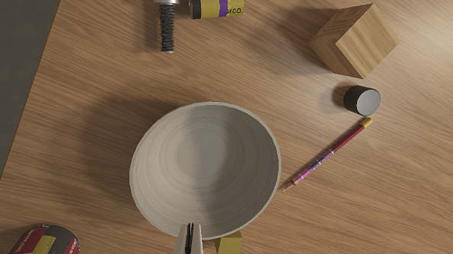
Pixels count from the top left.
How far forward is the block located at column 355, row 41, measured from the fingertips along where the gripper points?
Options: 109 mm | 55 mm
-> 109 mm
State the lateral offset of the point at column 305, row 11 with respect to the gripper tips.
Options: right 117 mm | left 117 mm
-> right 117 mm
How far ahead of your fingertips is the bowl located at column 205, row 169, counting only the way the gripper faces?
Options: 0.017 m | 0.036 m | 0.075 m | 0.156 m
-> 0.156 m
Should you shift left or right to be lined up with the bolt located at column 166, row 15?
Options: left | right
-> left
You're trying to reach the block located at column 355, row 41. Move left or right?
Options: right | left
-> right
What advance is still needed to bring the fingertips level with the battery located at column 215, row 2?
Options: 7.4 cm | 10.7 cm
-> 10.7 cm
